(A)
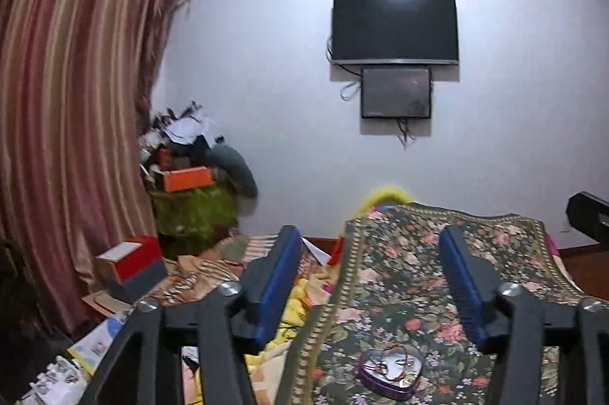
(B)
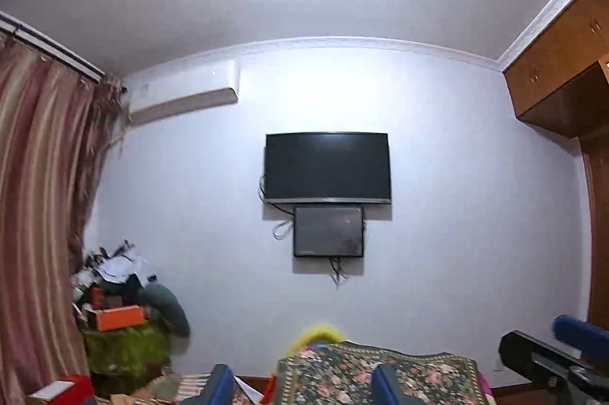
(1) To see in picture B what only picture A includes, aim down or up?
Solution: down
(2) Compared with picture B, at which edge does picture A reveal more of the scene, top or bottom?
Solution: bottom
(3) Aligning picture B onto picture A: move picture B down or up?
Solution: up
